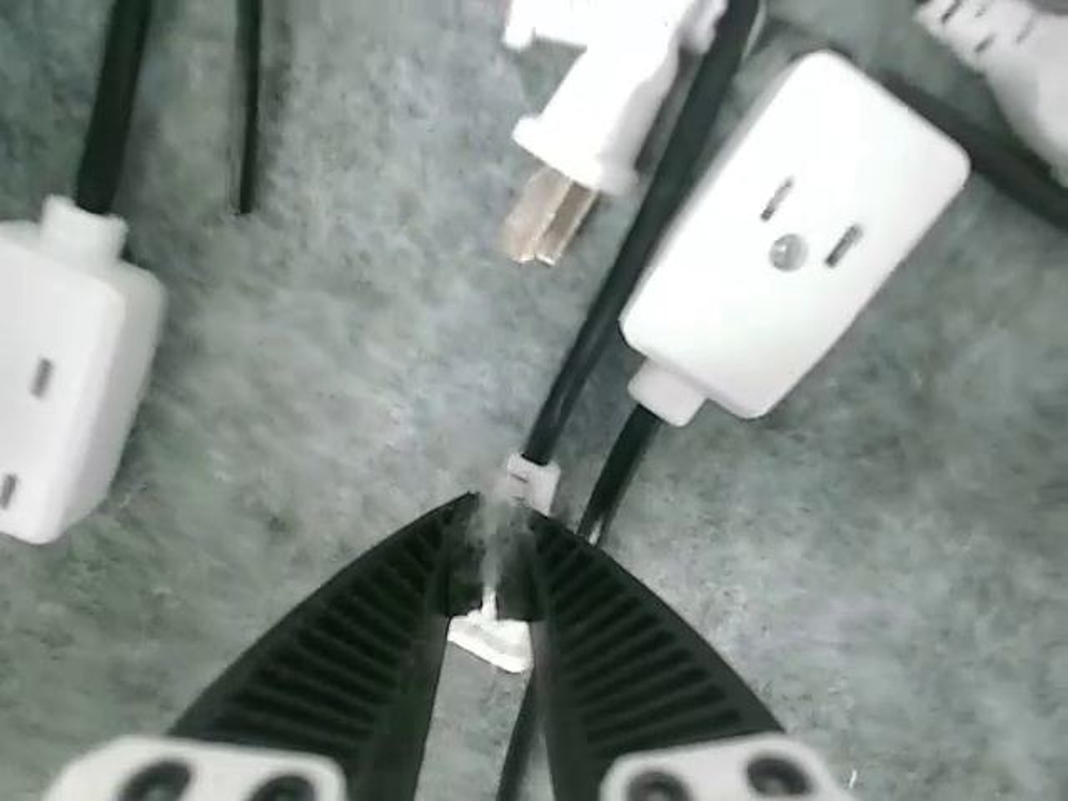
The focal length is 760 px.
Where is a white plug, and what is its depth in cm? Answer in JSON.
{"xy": [831, 179], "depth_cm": 11.6}
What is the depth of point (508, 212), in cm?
13.9
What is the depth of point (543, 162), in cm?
13.6
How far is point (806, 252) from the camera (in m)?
0.120
